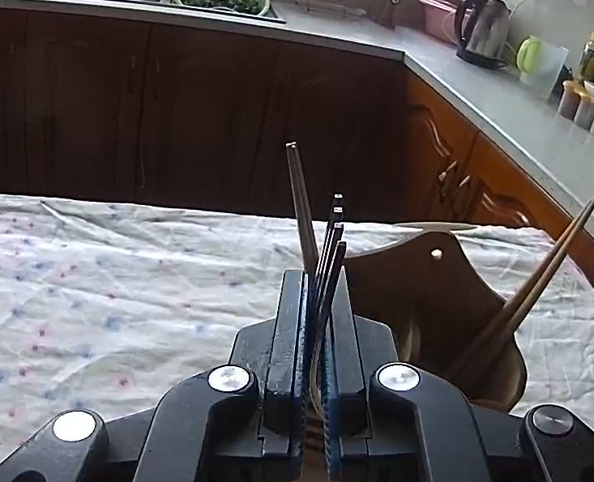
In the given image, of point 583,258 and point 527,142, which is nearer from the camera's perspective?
point 583,258

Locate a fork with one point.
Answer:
(330,262)

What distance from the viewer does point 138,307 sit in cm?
43.9

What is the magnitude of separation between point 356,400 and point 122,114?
1394mm

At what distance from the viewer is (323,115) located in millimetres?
1419

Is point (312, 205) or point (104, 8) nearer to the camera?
point (104, 8)

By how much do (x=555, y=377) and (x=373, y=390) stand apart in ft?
1.555

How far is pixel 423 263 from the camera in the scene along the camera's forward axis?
310mm

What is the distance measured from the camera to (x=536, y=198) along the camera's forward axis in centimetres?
83.7

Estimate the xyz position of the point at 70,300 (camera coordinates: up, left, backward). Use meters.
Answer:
(-0.060, 0.204, -0.423)

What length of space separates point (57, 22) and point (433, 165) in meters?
1.050

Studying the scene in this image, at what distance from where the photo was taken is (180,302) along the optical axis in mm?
457

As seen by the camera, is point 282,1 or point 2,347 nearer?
point 2,347

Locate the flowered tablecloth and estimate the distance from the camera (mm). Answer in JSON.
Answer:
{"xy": [72, 311], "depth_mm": 412}

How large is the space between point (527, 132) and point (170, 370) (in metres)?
0.876

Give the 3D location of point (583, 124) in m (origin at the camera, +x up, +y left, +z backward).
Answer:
(0.273, -0.734, -1.107)

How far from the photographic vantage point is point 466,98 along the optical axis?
3.524 feet

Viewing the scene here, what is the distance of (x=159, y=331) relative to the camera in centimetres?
42.2

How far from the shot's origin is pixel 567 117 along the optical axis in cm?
115.3
